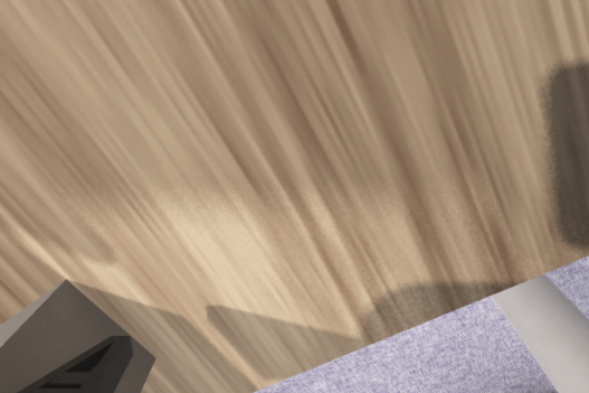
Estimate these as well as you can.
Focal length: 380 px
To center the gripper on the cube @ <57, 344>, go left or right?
Left.
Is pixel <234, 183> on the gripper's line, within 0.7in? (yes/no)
No
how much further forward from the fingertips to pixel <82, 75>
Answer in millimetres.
Pixel <82, 75> is 16mm ahead.
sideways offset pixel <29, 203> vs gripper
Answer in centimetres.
It comes to 7.7cm to the left.
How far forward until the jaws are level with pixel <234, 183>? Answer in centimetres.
Something like 1.7cm.
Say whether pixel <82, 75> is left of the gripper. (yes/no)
Yes
